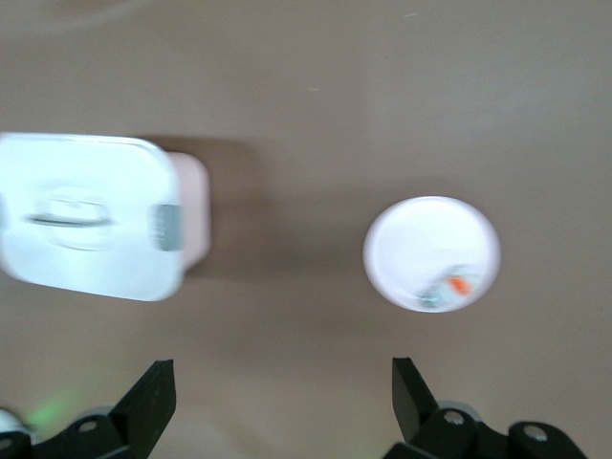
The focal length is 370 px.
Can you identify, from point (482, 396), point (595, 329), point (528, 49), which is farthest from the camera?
point (482, 396)

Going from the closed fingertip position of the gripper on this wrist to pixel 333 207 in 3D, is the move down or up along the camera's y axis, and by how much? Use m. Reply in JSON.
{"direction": "up", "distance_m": 0.097}

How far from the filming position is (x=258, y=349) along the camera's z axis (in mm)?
697

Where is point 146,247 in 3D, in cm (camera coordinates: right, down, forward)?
(-23.0, 2.3, 52.6)

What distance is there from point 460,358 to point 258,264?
1.224ft

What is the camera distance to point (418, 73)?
52.9 centimetres

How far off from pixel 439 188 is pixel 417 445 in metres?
0.512

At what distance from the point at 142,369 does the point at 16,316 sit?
1.104ft

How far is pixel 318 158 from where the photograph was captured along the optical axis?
1.941ft

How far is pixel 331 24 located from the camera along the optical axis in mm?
544

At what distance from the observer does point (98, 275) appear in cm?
56.2

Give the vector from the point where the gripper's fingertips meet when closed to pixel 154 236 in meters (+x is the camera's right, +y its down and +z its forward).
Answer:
(-0.205, -0.052, 0.354)

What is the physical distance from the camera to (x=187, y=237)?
560 mm

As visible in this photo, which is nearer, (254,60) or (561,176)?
(561,176)

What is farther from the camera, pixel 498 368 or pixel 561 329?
pixel 498 368

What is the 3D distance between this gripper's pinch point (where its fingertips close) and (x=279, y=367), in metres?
0.567

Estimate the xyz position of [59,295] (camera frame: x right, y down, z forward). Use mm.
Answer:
(-538, 139, 794)

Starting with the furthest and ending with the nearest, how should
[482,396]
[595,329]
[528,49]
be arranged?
[482,396], [595,329], [528,49]

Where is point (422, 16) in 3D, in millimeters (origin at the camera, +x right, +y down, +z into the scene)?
(159, -299, 512)

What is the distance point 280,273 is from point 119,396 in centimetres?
50.2

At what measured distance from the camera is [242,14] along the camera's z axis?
22.55 inches

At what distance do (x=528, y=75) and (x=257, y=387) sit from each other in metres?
0.687

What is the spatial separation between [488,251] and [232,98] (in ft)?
1.530

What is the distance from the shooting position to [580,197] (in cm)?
51.1

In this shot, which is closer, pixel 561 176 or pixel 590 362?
pixel 561 176

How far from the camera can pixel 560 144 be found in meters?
0.504

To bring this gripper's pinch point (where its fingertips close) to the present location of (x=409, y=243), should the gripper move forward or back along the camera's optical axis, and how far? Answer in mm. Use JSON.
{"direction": "forward", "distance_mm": 412}
